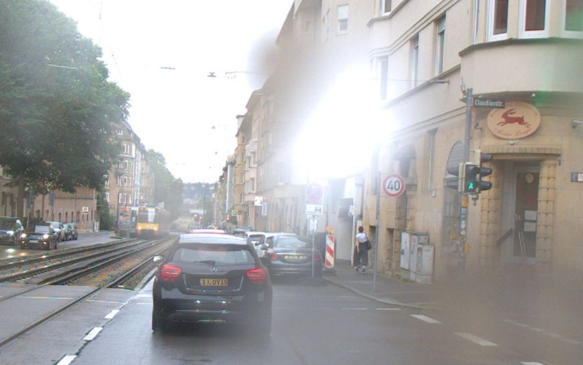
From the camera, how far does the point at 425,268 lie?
85.6 feet

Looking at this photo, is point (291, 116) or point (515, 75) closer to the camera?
point (515, 75)

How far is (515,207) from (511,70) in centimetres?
585

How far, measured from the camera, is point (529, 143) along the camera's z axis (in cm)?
2103

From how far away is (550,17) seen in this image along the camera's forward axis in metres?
20.9

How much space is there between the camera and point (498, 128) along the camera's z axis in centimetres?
2159

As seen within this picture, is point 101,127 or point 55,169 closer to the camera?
point 101,127

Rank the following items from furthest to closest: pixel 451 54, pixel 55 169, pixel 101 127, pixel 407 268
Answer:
pixel 55 169 > pixel 101 127 > pixel 407 268 > pixel 451 54

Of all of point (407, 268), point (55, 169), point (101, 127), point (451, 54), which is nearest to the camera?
point (451, 54)

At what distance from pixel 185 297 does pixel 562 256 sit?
1137cm

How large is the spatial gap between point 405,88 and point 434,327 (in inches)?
722

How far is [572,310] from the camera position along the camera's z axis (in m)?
17.0

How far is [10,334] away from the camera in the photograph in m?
11.8

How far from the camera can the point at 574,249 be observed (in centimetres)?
2105

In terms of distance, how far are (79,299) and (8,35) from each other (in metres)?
29.9

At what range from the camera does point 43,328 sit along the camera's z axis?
41.3 feet

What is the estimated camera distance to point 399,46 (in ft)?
109

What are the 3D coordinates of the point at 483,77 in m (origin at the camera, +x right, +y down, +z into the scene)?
(4.45, -2.31, 21.57)

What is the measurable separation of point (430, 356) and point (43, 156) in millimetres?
54720

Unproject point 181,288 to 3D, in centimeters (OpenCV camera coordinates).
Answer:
(-154, 141, 1256)

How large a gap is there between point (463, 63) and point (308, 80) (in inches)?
1450

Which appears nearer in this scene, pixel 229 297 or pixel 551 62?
pixel 229 297

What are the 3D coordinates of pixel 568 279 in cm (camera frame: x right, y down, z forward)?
(629, 210, 2100)
